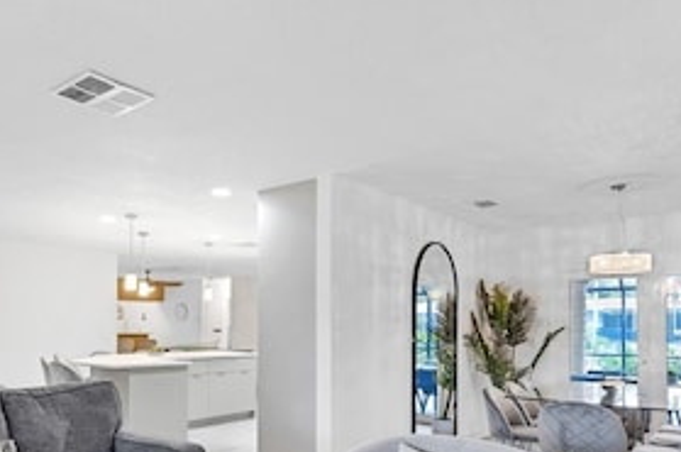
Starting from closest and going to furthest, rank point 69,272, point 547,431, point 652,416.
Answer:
point 547,431
point 652,416
point 69,272

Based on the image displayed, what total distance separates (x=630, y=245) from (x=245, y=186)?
417 cm

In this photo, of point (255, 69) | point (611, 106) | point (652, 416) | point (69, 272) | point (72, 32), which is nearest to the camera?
point (72, 32)

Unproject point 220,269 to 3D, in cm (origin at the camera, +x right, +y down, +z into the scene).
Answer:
(-223, 83, 1080)

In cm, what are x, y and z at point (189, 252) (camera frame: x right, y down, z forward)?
(-230, 42, 880)

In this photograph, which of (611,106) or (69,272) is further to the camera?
(69,272)

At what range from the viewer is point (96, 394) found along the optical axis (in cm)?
312

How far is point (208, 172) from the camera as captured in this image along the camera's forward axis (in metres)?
4.47

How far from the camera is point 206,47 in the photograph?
2554mm

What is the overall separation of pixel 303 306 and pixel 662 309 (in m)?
3.97

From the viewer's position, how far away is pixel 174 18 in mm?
2309

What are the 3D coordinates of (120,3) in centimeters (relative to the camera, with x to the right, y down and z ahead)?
(-79, -77, 218)

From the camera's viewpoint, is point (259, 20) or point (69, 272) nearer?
point (259, 20)

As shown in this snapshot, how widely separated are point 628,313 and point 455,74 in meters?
4.87

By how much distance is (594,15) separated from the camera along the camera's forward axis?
8.42 ft

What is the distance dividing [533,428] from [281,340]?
2162mm

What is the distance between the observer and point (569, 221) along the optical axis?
7.11 metres

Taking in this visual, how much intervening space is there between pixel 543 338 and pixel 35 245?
6567mm

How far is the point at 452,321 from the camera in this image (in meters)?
6.67

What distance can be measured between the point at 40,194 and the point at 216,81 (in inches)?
116

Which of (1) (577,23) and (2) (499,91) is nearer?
(1) (577,23)

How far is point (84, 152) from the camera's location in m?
3.87

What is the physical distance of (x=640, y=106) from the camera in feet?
11.7
